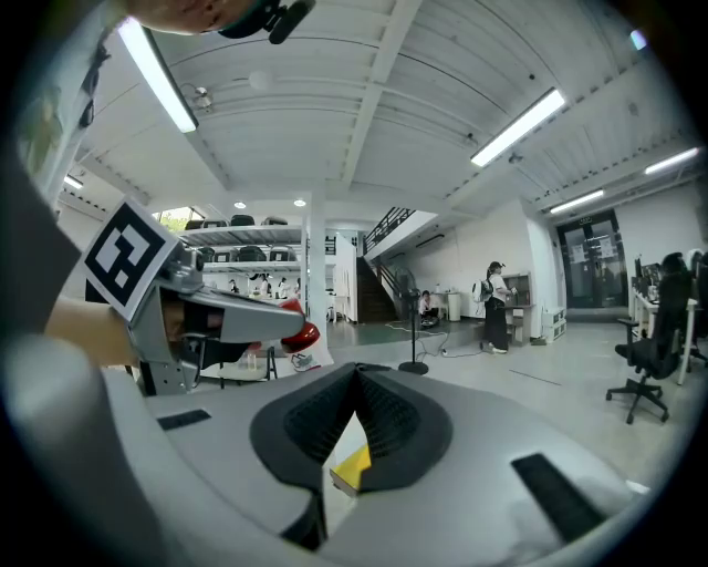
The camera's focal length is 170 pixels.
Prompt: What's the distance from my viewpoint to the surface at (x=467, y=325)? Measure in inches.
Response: 129.1 inches.

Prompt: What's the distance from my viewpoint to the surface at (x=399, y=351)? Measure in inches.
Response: 100.8 inches.

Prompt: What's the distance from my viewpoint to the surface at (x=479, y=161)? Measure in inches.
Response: 53.9 inches.

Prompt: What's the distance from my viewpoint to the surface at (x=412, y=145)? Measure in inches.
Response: 68.5 inches.

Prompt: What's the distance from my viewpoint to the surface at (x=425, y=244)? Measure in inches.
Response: 192.4 inches.

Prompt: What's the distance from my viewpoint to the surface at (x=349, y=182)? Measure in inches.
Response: 89.5 inches.

